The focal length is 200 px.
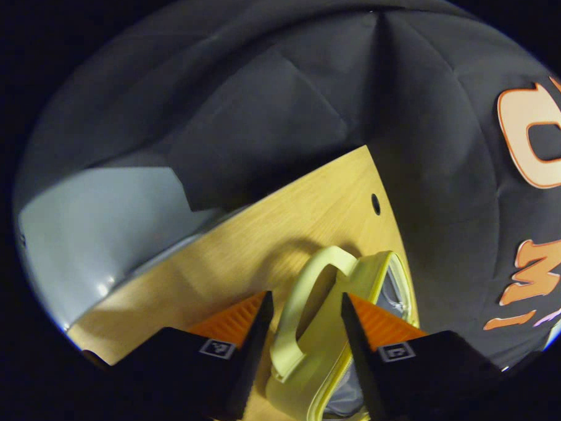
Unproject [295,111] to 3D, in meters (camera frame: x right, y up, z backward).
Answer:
(0.037, 0.350, -0.544)

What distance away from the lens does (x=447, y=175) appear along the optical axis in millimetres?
379

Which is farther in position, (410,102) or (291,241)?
(410,102)

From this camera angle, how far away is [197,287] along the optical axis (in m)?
0.12

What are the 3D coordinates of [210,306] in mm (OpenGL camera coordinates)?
(-51, -73, -115)

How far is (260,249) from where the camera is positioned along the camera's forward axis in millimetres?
160

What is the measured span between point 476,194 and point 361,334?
0.56 metres

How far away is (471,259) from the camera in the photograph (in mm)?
405

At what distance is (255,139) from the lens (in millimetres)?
609

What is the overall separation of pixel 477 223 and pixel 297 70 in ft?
2.42

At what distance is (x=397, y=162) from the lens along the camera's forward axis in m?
0.47

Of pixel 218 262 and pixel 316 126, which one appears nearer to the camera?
pixel 218 262

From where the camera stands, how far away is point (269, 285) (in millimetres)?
156

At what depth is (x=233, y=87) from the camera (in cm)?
46.8

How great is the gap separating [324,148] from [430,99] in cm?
37.6

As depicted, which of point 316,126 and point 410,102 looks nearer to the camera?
point 410,102

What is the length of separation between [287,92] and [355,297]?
612 mm

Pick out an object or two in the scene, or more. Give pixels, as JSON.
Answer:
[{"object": "case", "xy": [342, 331]}]
